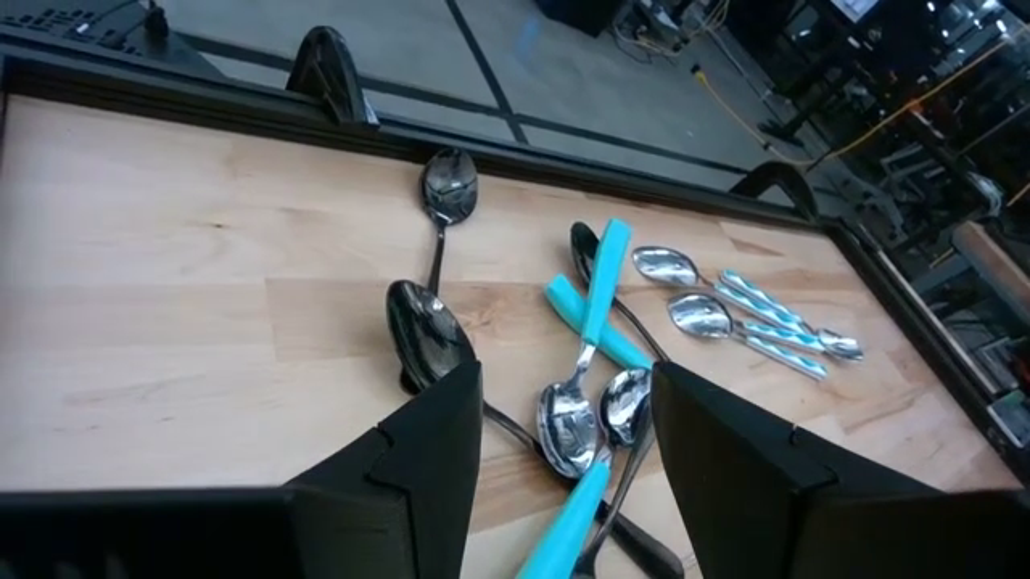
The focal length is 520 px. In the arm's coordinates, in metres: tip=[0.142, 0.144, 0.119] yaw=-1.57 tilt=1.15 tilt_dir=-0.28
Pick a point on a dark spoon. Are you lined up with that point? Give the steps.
Dark spoon: pixel (430, 338)
Going straight down, the gripper lands at: (363, 545)
Offset right in the image ≈ 0.005 m
Offset up in the image ≈ 0.083 m
Image right, in the arm's axes = (cos(yaw), sin(yaw)) = (cos(-1.57), sin(-1.57)) = (0.001, -1.000)
Image up, in the arm's axes = (-sin(yaw), cos(yaw)) = (1.000, 0.001)
Move = offset right × image right + offset up × image up = 0.005 × (0.001, -1.000) + 0.083 × (1.000, 0.001) = (0.083, -0.005) m
New position = tip + move = (0.142, 0.144) + (0.083, -0.005) = (0.225, 0.139) m
Distance to move = √(0.083² + (-0.005)²) = 0.083 m
Lined up (within 0.02 m)? 0.083 ≥ 0.02, so no
